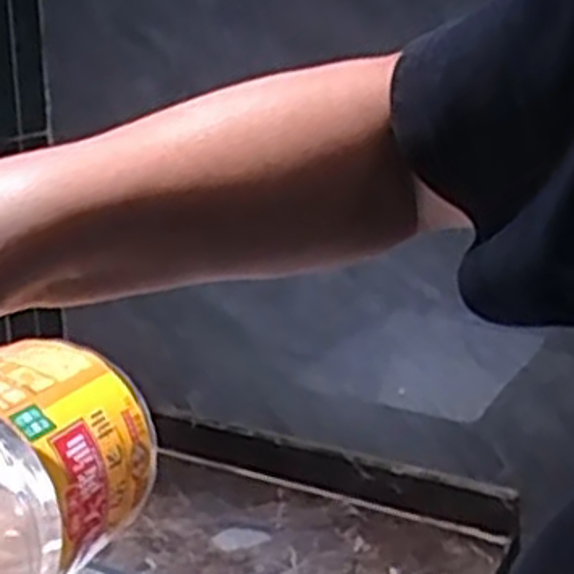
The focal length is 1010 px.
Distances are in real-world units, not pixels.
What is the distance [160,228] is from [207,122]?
0.051 meters

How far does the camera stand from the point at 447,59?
1.235ft

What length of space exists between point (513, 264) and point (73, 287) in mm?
155

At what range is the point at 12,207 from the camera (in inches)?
12.94

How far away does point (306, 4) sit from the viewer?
34.15 inches

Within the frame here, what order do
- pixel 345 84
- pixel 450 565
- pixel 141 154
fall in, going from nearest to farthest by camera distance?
pixel 141 154, pixel 345 84, pixel 450 565

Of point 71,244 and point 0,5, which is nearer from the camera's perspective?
point 71,244

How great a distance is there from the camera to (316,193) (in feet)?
1.290

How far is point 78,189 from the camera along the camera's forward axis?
34.1 cm

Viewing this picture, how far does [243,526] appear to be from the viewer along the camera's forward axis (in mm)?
964

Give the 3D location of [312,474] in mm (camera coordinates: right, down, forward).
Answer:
(26, 191, 1016)

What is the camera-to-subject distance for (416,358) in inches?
37.32

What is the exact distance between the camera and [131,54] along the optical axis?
976 mm

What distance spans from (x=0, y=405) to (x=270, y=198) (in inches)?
5.54

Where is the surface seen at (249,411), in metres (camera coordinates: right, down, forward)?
(-0.038, 0.128, 1.028)

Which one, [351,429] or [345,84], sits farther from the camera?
[351,429]

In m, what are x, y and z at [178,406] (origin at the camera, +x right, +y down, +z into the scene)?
(-0.116, 0.128, 1.069)

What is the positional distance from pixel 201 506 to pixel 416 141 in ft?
2.254

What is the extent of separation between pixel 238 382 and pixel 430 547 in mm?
253

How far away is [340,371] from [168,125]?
61.5 cm

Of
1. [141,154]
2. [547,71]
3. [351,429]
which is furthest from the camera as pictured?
[351,429]

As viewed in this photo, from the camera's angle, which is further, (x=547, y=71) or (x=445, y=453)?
(x=445, y=453)

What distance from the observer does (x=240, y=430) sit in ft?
3.419
